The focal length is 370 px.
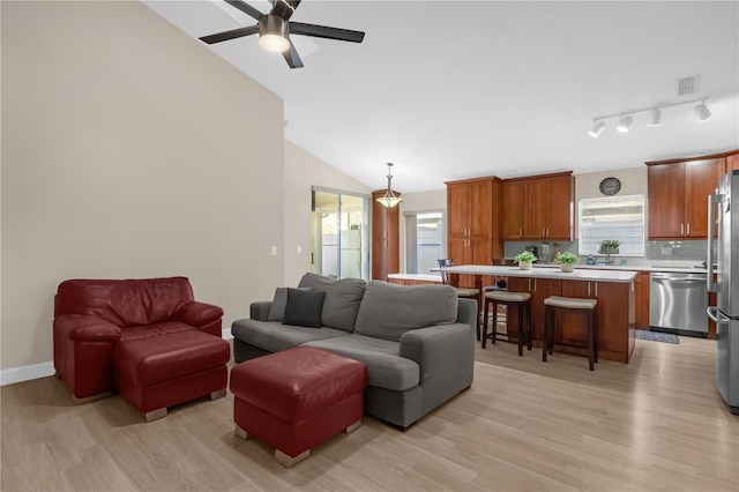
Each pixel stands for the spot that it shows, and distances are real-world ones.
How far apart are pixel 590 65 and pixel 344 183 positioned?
506 centimetres

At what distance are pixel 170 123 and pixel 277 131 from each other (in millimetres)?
1531

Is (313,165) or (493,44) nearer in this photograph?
(493,44)

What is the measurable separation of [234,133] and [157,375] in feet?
11.3

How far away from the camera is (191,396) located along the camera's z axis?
287 cm

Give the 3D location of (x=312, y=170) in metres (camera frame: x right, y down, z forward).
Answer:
(-1.12, -1.48, 7.26)

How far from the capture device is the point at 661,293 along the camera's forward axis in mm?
5211

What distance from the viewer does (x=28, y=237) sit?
3.48 m

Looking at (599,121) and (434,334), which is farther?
(599,121)

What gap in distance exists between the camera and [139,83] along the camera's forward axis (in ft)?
13.6

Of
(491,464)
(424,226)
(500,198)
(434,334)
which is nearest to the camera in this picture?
(491,464)

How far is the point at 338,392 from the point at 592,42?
3782 millimetres

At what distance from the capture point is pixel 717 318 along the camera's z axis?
311 cm

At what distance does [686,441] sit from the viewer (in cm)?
234

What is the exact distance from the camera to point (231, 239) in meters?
5.01

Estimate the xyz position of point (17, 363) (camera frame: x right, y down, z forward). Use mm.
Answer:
(-3290, 1097, 3461)

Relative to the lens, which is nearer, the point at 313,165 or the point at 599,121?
the point at 599,121

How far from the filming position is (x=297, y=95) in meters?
5.34

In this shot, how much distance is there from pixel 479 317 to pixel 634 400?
2.36 metres

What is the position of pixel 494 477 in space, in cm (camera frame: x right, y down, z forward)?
(67, 125, 199)

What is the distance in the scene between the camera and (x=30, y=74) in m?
3.50

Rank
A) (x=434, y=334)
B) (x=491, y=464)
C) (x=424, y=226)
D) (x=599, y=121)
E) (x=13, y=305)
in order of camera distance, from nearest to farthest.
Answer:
1. (x=491, y=464)
2. (x=434, y=334)
3. (x=13, y=305)
4. (x=599, y=121)
5. (x=424, y=226)

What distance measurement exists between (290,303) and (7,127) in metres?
3.03
